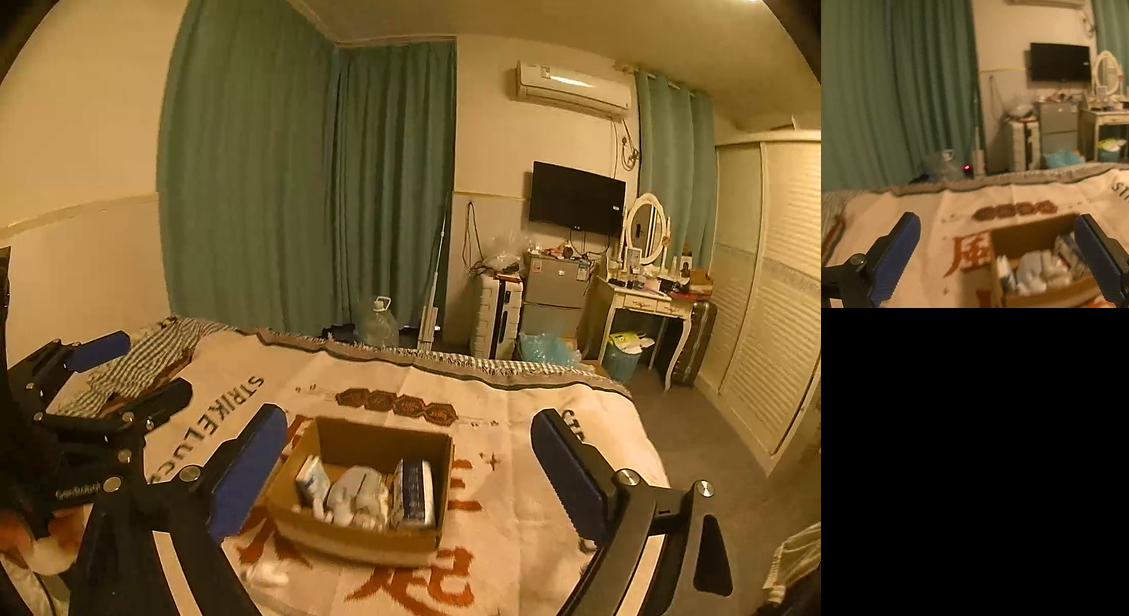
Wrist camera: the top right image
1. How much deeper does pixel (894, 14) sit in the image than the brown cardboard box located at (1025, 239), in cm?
Pixel (894, 14) is 146 centimetres farther back.
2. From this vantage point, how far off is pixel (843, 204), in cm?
Close to 72 centimetres.
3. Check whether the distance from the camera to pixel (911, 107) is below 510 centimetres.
yes
